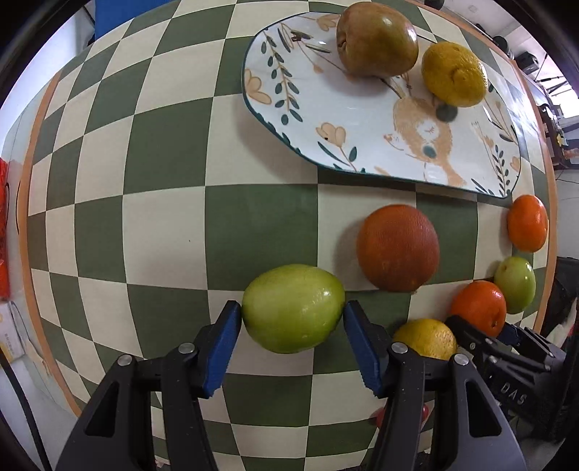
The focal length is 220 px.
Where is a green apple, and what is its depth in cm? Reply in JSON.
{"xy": [292, 306], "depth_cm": 10.1}
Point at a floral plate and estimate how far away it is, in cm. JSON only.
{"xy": [342, 121], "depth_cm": 13.7}
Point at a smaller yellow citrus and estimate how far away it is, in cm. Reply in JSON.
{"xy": [429, 337], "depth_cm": 12.1}
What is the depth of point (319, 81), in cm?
13.3
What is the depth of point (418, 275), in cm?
10.9
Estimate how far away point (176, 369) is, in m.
0.06
